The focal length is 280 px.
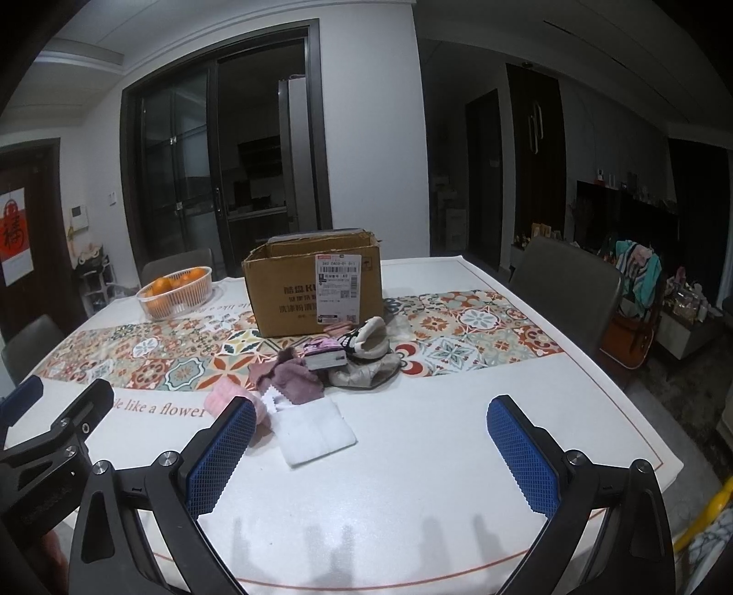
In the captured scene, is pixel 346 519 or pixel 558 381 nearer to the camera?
pixel 346 519

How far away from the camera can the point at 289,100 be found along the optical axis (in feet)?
4.660

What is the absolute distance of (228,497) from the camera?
217mm

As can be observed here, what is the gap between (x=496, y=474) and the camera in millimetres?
232

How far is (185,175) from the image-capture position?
1468 mm

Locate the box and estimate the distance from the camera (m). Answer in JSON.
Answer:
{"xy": [312, 293], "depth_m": 0.467}

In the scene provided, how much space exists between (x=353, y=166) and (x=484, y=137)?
2.276m

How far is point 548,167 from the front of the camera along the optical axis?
2.115 metres

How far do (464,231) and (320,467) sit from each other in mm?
3849

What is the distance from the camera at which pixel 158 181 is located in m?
1.444

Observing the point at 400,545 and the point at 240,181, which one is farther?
the point at 240,181

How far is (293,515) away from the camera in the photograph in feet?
0.680

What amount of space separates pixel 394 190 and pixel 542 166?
1800 mm

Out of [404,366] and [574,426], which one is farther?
[404,366]

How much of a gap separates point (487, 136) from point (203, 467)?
360.3cm

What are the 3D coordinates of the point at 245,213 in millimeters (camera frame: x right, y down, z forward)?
(-1649, -1335, 3292)

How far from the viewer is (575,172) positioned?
211.8 centimetres

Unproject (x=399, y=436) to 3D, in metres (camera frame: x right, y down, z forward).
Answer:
(0.032, 0.135, 0.294)
